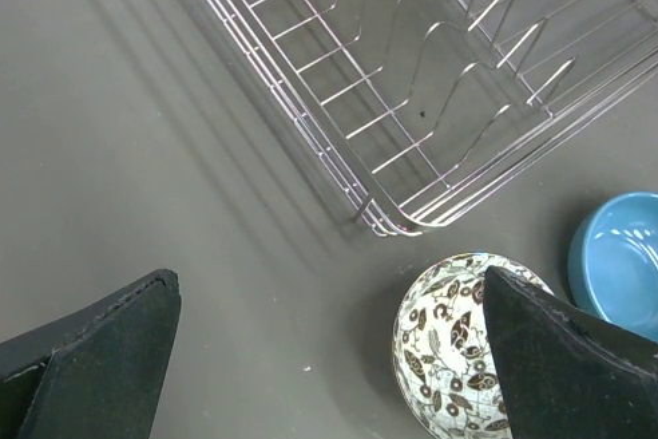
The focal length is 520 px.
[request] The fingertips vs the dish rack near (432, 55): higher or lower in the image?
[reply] lower
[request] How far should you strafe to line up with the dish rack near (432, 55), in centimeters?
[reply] 8.3 cm to the right
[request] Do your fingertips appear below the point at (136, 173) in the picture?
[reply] yes
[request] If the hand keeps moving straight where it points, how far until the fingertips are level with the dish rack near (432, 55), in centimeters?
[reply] 28.8 cm
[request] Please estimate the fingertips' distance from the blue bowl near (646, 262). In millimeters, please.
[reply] 348 mm
